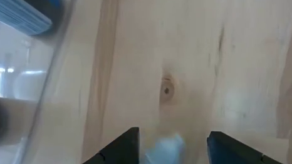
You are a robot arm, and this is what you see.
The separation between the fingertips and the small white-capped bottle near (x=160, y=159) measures 0.7 inches.
